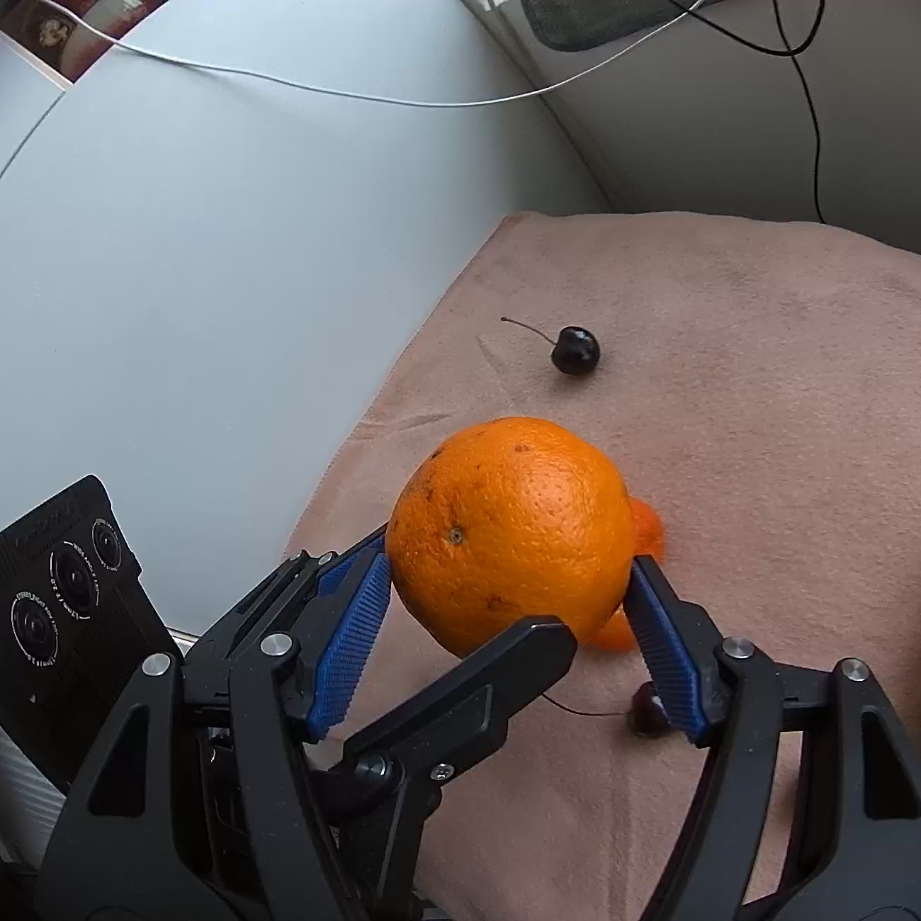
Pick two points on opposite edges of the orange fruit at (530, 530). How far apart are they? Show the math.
Actual span ≈ 6.8 cm
Opposite edges: (386, 550), (632, 517)
Span in the image = sqrt((632 - 386)^2 + (550 - 517)^2) = 248 px
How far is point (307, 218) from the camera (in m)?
0.263
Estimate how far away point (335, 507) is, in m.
0.322
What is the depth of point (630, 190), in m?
0.423
